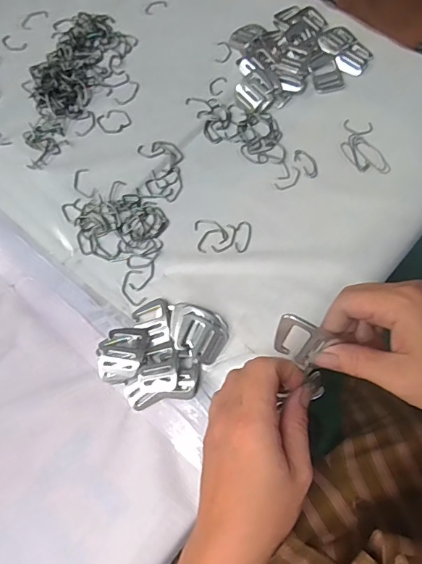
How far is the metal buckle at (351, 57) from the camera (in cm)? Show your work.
Edge pixels: (362, 46), (342, 72)
Actual size ≈ 3.9 cm
Size in the image = √((362 − 342)² + (72 − 46)²) = 33 px
Focal length ≈ 440 px
Distance from the camera = focal length × actual size / size in the image = 440 × 3.9 / 33 = 52.0 cm
